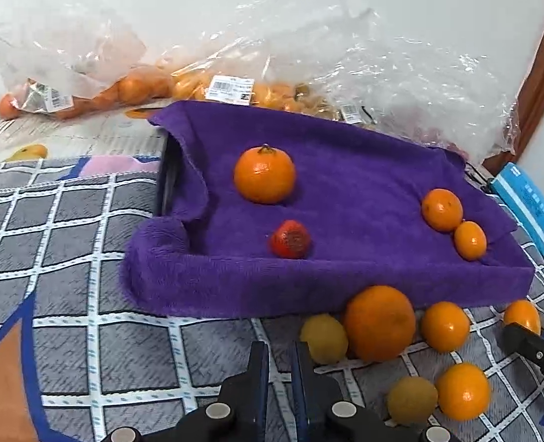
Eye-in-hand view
Input: What's the distance to the purple towel located at (356, 245) from the camera position? [centimeters]
Output: 21.3 cm
Input: So how far away from us is the small red fruit located at (291, 237) in this picture? [centimeters]
Output: 17.4 cm
Input: How far into the scene is the spot at (413, 354), counting from the camera? [centimeters]
Output: 15.7 cm
Input: The spot at (84, 387) and the spot at (114, 297): which one is nearer to the camera?
Output: The spot at (84, 387)
Input: Does the camera see the spot at (274, 241) from a shorter distance than the spot at (235, 290)? (Y/N)
Output: N
Input: Now find how far the purple towel located at (356, 245) is from the yellowish fruit located at (324, 338). [centimeters]
Output: 9.4 cm
Input: How far does the yellowish fruit located at (324, 338) lie from the point of view of this shot? [centimeters]
Output: 13.4 cm
Input: Tell me the distance from the camera to the big orange located at (379, 322). [centimeters]
Output: 13.5 cm
